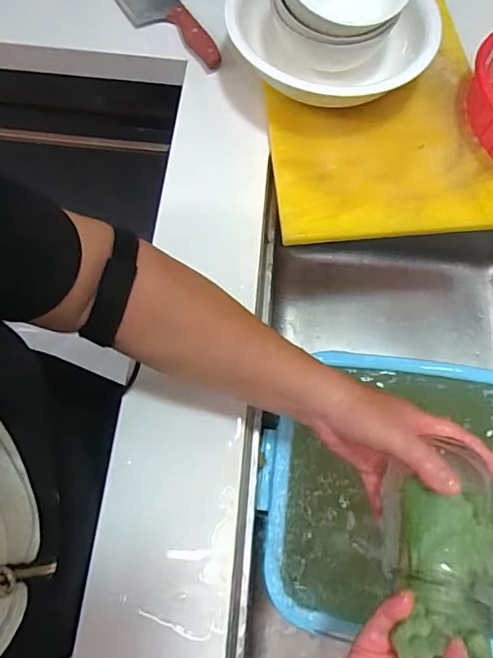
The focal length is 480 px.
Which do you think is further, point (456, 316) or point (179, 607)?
point (456, 316)

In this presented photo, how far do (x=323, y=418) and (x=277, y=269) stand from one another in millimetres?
398

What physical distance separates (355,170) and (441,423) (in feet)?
0.96

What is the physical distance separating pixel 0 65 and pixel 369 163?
21.41 inches

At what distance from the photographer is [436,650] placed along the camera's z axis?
1.091 ft

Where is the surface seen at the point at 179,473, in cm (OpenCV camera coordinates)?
(-5.7, 12.0, 45.9)

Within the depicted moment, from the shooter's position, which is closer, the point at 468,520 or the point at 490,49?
the point at 468,520

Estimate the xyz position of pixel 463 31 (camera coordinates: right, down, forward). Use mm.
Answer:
(364, -500, 710)

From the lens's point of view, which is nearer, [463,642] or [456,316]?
[463,642]

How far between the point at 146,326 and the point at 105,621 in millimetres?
254

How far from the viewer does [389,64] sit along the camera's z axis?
1.671 ft

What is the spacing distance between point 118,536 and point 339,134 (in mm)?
476

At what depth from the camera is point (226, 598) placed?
0.46 metres

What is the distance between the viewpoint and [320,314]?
749mm

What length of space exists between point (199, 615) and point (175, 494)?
9.7 cm

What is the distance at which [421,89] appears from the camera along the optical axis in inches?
21.75

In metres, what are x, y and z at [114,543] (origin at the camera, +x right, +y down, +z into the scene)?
(-0.110, 0.173, 0.453)

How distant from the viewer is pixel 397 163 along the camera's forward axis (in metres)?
0.53

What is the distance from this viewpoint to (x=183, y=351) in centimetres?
37.6

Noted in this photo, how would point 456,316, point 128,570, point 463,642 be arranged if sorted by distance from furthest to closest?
1. point 456,316
2. point 128,570
3. point 463,642

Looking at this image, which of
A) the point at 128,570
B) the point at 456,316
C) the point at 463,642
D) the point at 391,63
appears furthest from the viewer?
the point at 456,316

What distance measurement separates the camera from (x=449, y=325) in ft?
2.45

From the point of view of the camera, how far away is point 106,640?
445 mm
